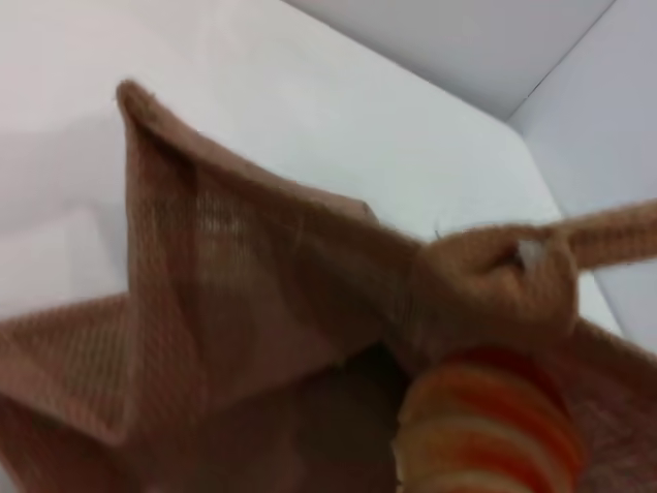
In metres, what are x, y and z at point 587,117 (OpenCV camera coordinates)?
(0.282, -0.141, 0.685)

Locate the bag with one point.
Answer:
(238,289)

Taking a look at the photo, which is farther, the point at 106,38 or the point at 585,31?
the point at 585,31

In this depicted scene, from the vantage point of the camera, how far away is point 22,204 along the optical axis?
0.974ft

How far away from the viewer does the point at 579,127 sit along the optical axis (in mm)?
693

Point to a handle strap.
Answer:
[619,232]

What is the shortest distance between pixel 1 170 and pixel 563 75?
0.632 meters

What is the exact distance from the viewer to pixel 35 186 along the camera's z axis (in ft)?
1.010

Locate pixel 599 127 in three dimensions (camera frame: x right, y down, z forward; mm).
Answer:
(288, -126, 667)

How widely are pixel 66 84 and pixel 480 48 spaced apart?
19.42 inches

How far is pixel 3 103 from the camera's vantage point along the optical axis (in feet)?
1.090

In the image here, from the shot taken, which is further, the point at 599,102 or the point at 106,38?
the point at 599,102

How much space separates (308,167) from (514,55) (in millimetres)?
400

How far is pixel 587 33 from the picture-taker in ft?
2.356

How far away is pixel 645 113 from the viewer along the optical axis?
61.7 centimetres

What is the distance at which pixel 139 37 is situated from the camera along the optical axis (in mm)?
443

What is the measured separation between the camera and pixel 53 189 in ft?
1.026

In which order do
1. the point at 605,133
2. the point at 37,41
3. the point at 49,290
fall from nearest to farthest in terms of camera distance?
the point at 49,290 < the point at 37,41 < the point at 605,133

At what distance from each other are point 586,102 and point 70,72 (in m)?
0.541
